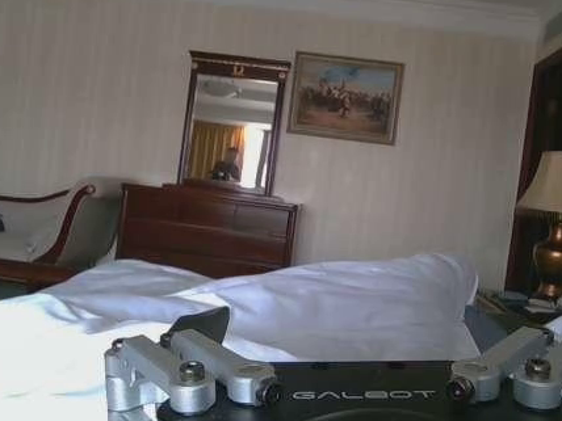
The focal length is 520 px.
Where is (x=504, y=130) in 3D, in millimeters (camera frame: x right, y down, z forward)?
(1578, -568, 3536)

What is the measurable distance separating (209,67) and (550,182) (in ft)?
7.874

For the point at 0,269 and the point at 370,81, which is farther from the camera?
the point at 370,81

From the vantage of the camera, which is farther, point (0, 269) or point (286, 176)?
point (286, 176)

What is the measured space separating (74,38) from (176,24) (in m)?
0.752

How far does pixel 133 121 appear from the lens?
12.437 feet

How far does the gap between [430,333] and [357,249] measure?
264.2 centimetres

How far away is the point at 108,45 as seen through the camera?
12.427 ft

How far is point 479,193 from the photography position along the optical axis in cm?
356.9

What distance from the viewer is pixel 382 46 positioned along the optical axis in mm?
3600

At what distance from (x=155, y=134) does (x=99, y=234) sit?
0.818 m

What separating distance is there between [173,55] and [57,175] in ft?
3.968

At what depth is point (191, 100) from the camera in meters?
3.701

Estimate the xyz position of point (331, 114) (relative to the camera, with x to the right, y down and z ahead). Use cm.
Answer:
(35.8, -68.3, 364.7)

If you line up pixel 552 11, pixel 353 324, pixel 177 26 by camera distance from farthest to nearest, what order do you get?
pixel 177 26 > pixel 552 11 > pixel 353 324

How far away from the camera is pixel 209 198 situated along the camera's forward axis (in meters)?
3.302

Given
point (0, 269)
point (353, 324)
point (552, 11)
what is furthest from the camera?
point (552, 11)

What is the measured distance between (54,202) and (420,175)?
2602mm

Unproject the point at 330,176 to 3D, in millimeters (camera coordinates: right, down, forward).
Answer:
(350, -247, 3671)

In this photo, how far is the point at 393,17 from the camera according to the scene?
11.760 feet

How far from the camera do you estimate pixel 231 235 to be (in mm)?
3298

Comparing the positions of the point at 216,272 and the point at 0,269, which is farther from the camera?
the point at 216,272

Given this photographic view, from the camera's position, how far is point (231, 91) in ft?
12.066
